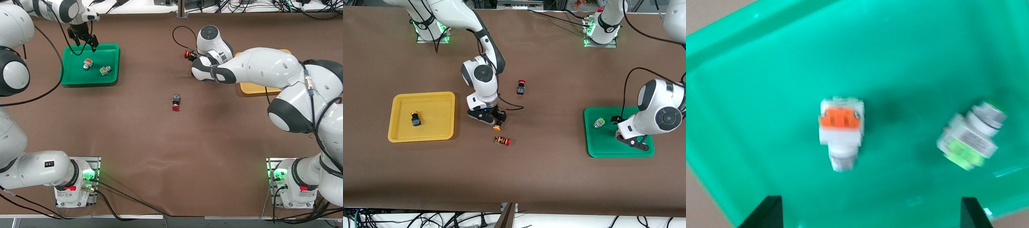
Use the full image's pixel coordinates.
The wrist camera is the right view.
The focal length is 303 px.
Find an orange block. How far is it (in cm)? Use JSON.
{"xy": [843, 130], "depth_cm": 26.0}
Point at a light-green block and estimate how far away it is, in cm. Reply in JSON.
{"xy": [970, 137], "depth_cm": 26.1}
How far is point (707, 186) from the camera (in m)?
0.29
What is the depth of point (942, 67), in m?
0.27
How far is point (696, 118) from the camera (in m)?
0.29
